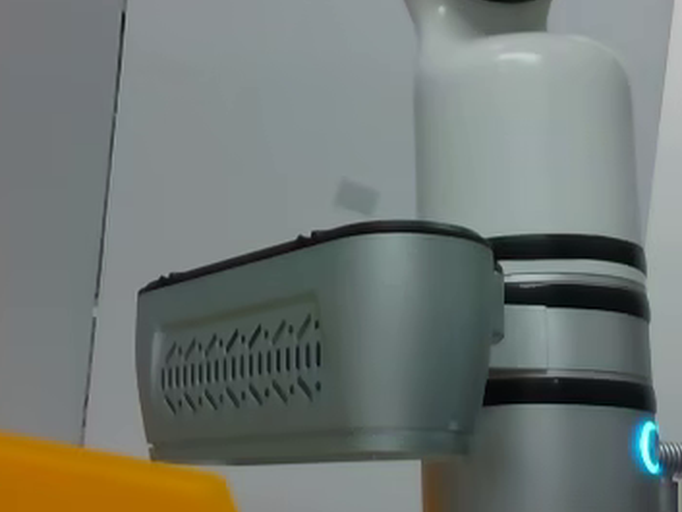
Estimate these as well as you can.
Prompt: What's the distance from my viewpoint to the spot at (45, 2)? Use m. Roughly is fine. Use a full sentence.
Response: Seen from the camera, the spot at (45, 2) lies at a depth of 0.80 metres.

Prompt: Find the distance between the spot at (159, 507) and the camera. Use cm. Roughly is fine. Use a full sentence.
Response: The camera is separated from the spot at (159, 507) by 53 centimetres.

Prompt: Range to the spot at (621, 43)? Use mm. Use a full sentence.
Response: The spot at (621, 43) appears at a camera distance of 829 millimetres.

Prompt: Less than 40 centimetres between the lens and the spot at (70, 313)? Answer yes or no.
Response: no

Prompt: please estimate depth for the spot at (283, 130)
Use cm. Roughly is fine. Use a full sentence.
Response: From the viewpoint of this photo, the spot at (283, 130) is 88 centimetres away.

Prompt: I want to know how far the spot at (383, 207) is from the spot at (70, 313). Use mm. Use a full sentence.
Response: The actual distance between the spot at (383, 207) and the spot at (70, 313) is close to 247 millimetres.

